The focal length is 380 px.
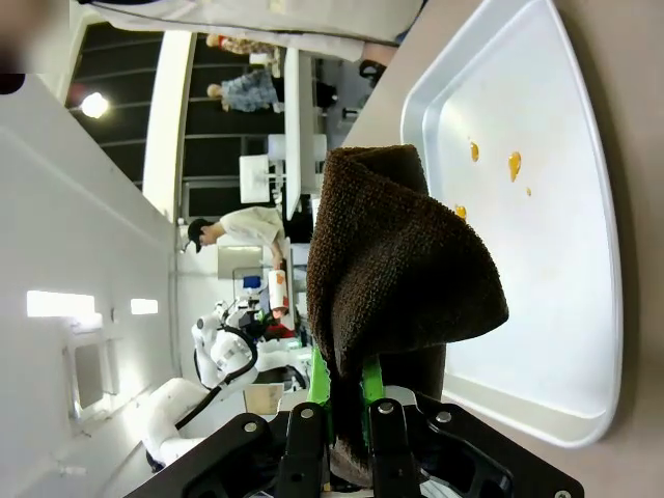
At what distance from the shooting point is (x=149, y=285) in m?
4.386

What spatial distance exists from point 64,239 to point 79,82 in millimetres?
4397

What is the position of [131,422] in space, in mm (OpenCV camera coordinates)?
(-2022, 1672, 3174)

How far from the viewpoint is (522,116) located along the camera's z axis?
27.5 centimetres

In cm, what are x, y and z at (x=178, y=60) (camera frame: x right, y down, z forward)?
(-255.1, -324.7, 535.3)

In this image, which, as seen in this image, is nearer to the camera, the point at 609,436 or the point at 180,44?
the point at 609,436

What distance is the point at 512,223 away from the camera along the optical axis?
11.94 inches

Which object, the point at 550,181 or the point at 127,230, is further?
the point at 127,230

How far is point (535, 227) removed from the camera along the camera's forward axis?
273 mm

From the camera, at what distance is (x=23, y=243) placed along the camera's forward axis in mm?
1794

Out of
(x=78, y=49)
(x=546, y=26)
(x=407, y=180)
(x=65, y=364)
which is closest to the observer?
(x=407, y=180)

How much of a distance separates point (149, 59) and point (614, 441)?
689.2cm

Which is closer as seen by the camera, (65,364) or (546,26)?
(546,26)

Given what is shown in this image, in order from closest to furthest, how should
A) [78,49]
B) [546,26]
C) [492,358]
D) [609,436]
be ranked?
1. [609,436]
2. [546,26]
3. [492,358]
4. [78,49]

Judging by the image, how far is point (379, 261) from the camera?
118 mm

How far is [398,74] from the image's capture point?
53.3cm

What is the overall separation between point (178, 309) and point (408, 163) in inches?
230.81

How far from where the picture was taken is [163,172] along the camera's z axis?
530.2cm

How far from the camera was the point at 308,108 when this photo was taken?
201.4 centimetres

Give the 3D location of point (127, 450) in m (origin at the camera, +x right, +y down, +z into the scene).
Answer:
(-1.962, 1.857, 2.906)

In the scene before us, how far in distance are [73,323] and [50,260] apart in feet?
1.793

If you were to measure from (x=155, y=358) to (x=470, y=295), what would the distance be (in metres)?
4.895

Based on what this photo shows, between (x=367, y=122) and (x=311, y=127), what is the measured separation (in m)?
1.389
